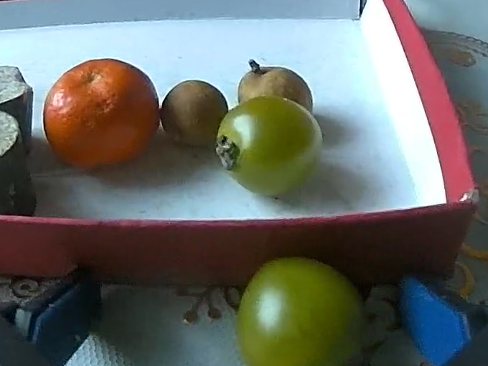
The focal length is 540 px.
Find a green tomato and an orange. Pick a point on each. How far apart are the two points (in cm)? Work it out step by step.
Green tomato: at (301, 313), depth ≈ 12.3 cm
Orange: at (102, 109), depth ≈ 18.4 cm
Offset in the image plane ≈ 8.3 cm
Depth offset = 18.4 − 12.3 = 6.1 cm
Straight-line distance = √(offset in the image plane² + depth offset²) = √(8.3² + 6.1²) = 10.3 cm
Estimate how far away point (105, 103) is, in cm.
18.4
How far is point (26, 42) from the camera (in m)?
0.280
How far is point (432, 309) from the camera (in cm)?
11.7
